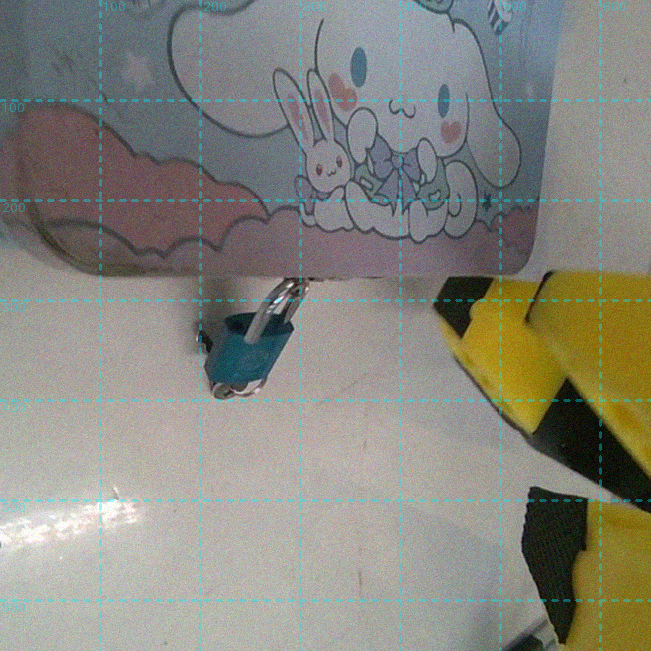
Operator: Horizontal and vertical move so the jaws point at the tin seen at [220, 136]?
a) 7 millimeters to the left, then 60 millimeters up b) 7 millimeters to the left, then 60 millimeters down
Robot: a
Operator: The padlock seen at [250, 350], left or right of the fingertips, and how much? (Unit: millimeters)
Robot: 2 millimeters to the left
